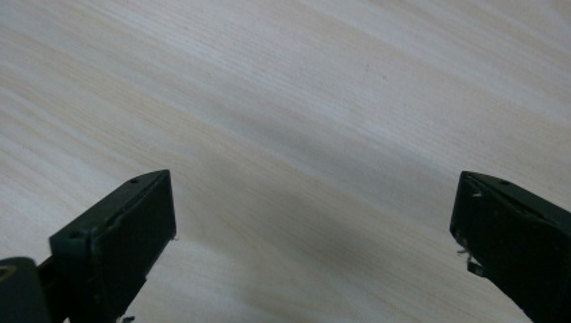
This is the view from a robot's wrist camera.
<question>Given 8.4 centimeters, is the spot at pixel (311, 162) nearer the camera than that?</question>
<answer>No</answer>
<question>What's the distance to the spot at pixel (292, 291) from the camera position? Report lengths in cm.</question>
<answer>Relative to the camera, the spot at pixel (292, 291) sits at a depth of 13.2 centimeters.</answer>
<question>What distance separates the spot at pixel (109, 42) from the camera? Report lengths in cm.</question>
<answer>From the lens, the spot at pixel (109, 42) is about 15.1 centimeters away.</answer>
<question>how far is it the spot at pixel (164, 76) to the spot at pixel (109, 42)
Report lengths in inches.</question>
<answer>The vector from the spot at pixel (164, 76) to the spot at pixel (109, 42) has a length of 1.4 inches.</answer>
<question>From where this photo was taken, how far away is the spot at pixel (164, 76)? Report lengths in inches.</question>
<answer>The spot at pixel (164, 76) lies at roughly 5.8 inches from the camera.</answer>
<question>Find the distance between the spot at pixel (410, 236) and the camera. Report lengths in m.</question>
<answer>The spot at pixel (410, 236) lies at roughly 0.138 meters from the camera.</answer>
